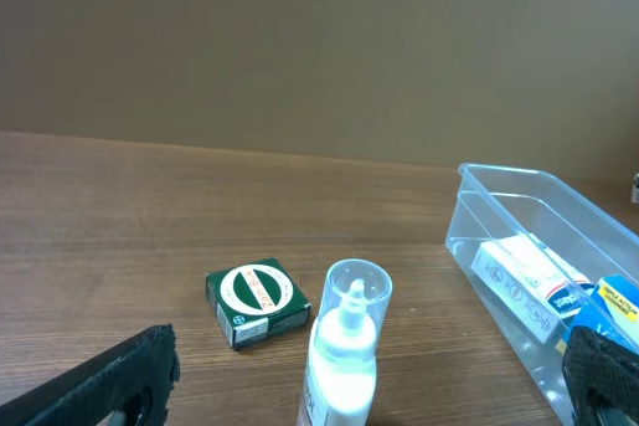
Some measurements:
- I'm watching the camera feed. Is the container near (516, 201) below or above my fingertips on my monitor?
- above
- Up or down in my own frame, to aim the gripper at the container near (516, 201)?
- down
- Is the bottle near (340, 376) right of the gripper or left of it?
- left
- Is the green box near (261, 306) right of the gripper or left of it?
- left
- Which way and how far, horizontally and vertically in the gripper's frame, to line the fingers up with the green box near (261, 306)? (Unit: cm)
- left: 8.5 cm / down: 13.4 cm
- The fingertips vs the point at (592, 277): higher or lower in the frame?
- lower
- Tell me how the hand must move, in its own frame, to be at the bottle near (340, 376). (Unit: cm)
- left: 1.3 cm / down: 7.6 cm / forward: 5.6 cm
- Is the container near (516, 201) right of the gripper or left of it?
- right
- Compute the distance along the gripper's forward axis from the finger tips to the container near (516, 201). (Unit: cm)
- 36.8 cm
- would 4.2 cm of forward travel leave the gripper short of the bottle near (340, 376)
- yes
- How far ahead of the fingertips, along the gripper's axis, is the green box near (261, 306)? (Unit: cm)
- 17.1 cm
